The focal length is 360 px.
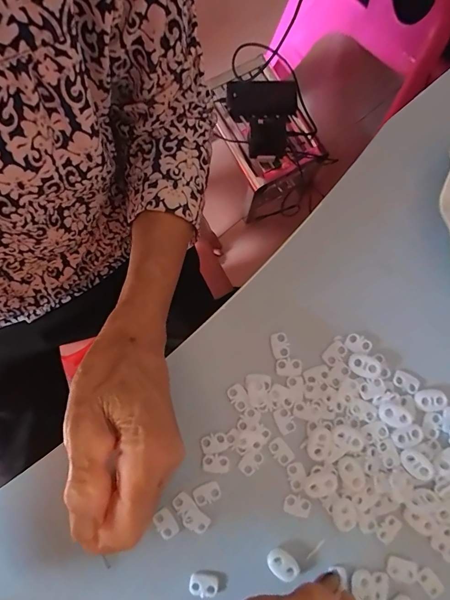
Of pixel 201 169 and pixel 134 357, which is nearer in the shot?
pixel 134 357

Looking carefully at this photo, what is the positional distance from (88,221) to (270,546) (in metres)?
0.289

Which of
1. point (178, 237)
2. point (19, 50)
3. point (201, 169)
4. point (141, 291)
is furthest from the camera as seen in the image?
point (201, 169)

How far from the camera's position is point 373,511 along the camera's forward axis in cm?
24.5

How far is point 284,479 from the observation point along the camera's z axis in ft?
0.815

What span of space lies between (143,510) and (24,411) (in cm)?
34.9

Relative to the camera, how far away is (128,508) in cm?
18.1

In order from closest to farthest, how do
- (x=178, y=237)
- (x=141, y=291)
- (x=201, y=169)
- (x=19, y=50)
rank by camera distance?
(x=19, y=50) < (x=141, y=291) < (x=178, y=237) < (x=201, y=169)

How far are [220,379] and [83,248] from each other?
192mm

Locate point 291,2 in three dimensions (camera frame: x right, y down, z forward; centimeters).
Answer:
(15.4, -68.2, 83.3)

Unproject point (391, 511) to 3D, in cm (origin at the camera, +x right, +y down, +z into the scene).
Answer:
(11.2, 14.2, 24.4)

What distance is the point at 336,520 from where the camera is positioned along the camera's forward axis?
0.242 metres

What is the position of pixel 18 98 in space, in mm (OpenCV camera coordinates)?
(-109, -106, 191)

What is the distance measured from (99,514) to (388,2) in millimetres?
810

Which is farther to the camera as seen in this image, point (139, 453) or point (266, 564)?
point (266, 564)

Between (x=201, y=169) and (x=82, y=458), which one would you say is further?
(x=201, y=169)

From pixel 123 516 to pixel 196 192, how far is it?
0.754ft

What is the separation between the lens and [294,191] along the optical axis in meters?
1.080

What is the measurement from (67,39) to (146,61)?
2.59 inches

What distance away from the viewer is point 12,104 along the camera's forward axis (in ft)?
0.631

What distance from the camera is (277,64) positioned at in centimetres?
90.8

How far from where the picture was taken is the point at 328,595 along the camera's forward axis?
0.677ft

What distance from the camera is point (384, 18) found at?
62.9 cm
